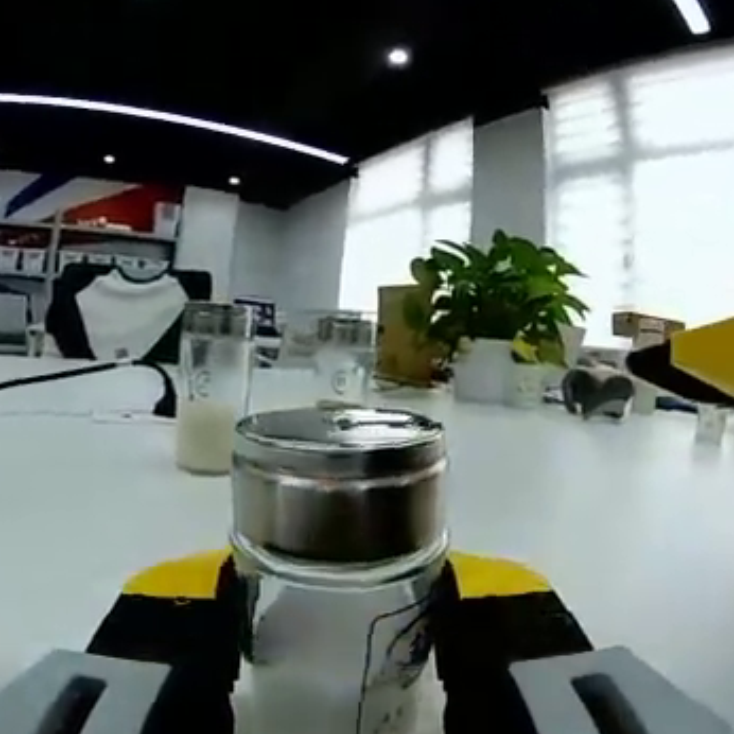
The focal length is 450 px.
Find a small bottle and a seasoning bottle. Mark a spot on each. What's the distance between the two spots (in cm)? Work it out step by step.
Small bottle: at (215, 329), depth ≈ 29.5 cm
Seasoning bottle: at (338, 512), depth ≈ 8.0 cm
Offset across the image ≈ 9.8 cm
Depth offset = 29.5 − 8.0 = 21.5 cm
Total distance = √(offset across the image² + depth offset²) = √(9.8² + 21.5²) = 23.6 cm
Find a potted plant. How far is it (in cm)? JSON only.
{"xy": [476, 300], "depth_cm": 87.3}
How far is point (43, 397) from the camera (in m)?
0.471
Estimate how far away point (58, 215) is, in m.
4.000
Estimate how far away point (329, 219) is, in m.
4.729
